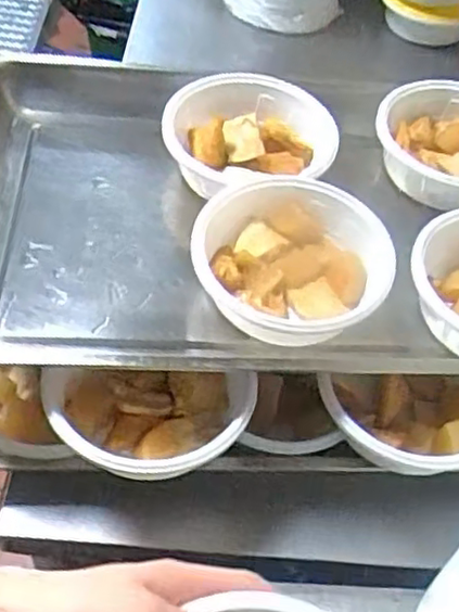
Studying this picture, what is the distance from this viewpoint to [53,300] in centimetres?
64.4

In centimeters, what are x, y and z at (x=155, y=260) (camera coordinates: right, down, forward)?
(-6.9, -4.2, 69.1)

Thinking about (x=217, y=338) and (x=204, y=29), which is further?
(x=204, y=29)

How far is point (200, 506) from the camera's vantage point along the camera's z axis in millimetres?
702

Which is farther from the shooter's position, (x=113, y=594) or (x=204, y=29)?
(x=204, y=29)

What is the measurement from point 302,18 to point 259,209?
663 mm

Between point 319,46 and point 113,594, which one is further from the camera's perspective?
point 319,46

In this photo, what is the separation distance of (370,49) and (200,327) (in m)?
0.813

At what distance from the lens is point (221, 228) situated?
68.2cm

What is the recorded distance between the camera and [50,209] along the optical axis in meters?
0.733

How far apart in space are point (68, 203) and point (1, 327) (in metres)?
0.170

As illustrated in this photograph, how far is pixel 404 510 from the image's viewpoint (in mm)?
679

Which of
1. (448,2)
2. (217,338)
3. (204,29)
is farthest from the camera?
(204,29)

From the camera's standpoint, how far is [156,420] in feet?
2.033

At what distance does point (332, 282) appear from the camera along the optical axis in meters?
0.628

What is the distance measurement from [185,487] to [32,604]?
0.391 meters

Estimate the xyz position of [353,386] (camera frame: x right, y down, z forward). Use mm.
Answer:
(112, 73, 658)

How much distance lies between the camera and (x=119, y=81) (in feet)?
2.665

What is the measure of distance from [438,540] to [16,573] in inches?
17.13

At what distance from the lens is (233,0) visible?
125.9 centimetres

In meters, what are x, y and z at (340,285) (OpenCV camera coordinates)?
(0.095, -0.017, 0.623)

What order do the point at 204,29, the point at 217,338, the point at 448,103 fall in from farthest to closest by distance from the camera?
the point at 204,29, the point at 448,103, the point at 217,338
